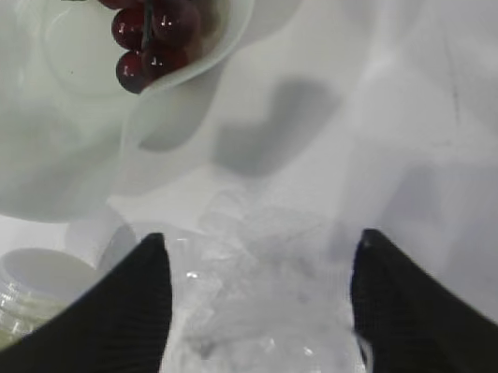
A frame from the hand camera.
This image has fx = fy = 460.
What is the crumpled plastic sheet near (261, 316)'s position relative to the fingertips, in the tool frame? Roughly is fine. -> Head 2 mm to the right, 56 mm down and 32 mm forward.
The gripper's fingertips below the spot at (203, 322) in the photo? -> No.
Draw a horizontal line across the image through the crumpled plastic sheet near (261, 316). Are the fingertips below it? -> No.
